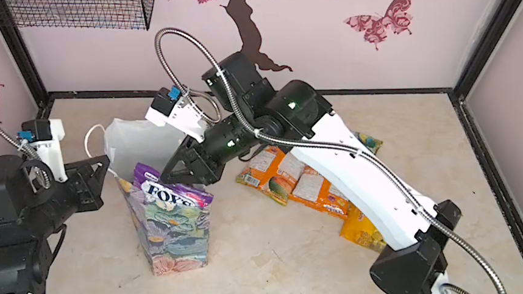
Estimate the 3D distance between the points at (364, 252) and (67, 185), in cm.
62.6
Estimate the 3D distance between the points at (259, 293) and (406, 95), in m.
0.711
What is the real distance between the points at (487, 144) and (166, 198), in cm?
92.4
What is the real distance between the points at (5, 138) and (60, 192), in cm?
9.9
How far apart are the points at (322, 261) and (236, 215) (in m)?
0.209
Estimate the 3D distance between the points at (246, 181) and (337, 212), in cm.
21.7
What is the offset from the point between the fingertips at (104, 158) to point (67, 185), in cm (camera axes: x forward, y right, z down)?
-10.1, -2.1, 3.2
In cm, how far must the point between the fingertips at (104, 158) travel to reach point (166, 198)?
11.9
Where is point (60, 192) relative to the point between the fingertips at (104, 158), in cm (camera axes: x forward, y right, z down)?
-11.6, -2.6, 3.9
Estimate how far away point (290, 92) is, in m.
0.554
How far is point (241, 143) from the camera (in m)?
0.630
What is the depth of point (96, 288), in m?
0.890
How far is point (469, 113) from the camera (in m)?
1.255
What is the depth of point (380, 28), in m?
1.150
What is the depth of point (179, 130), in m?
0.627
